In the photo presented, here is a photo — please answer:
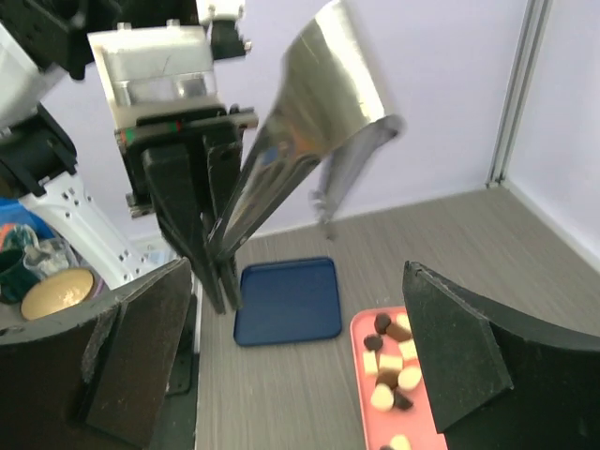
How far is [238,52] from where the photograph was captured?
0.167 meters

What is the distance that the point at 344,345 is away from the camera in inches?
23.17

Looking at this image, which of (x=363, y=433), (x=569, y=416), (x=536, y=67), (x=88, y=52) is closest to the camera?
(x=569, y=416)

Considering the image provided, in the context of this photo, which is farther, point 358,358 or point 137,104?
point 358,358

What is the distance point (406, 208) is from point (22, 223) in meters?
0.895

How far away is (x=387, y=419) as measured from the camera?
491 millimetres

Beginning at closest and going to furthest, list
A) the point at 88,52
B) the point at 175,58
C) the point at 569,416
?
the point at 569,416, the point at 175,58, the point at 88,52

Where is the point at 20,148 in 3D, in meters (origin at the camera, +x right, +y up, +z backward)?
(-0.307, 0.083, -0.396)

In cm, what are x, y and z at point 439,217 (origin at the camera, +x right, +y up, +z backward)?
(29.8, 1.4, -79.3)

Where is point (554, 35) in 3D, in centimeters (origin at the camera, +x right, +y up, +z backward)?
(47.0, 35.1, -67.4)

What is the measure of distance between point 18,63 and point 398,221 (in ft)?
2.248

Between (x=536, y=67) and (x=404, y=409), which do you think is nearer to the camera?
(x=404, y=409)

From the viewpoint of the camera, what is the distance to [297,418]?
0.511 meters

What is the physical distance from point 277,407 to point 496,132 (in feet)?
2.437

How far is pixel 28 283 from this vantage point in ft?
2.408

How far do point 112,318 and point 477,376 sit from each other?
0.092 metres

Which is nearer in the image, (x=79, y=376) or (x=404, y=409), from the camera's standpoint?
(x=79, y=376)

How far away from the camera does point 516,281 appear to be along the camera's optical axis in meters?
0.639

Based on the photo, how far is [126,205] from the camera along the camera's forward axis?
798 millimetres

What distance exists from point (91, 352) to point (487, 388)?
0.091m

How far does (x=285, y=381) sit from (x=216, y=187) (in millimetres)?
428

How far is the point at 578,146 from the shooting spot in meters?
0.666

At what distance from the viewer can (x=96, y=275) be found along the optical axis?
2.406 ft
